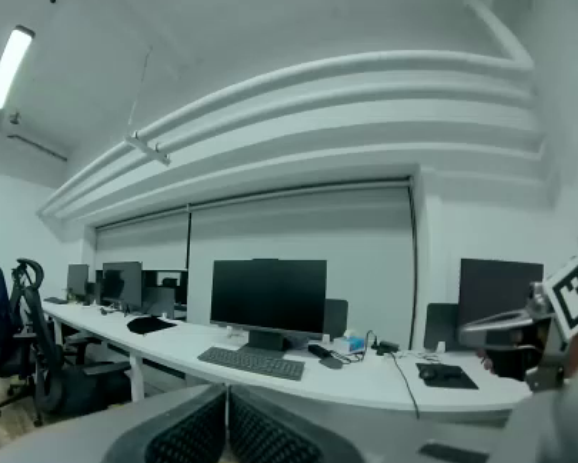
> Does pixel (216, 267) lie farther from the camera than pixel (236, 149)?
no
> Is the distance from the camera to pixel (237, 76) smaller than the distance from the camera to pixel (103, 250)?
yes
> Could you estimate how far pixel (104, 243) is from the camera (m)?
2.24 m or so.
